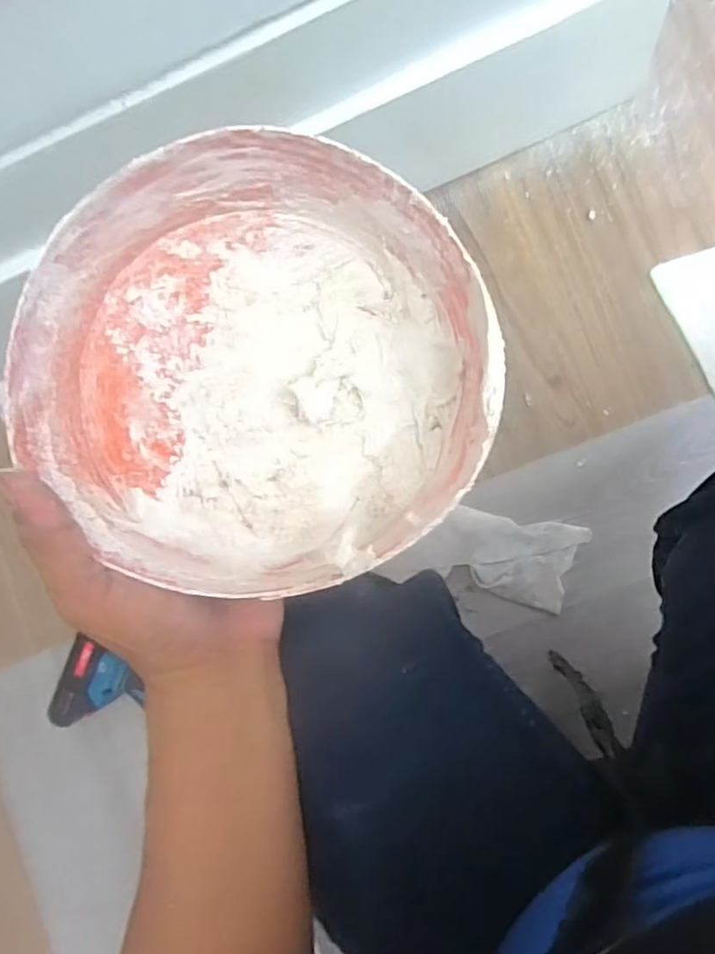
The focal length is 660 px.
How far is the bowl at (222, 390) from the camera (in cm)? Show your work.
Endpoints: (5, 362), (505, 362)
Actual size ≈ 23.6 cm
Size in the image = 505 - 5 = 500 px
Depth = focal length * actual size / size in the image = 660 * 23.6 / 500 = 31.2 cm
